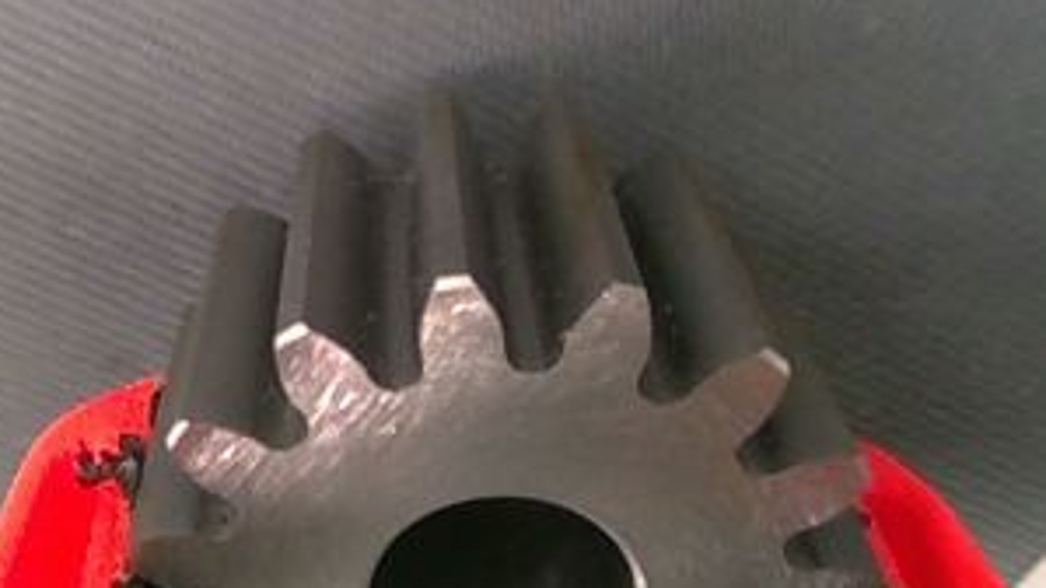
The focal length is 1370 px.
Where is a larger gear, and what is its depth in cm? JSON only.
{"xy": [463, 540], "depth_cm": 8.6}
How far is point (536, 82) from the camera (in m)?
0.096
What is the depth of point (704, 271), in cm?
7.8
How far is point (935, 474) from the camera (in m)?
0.112
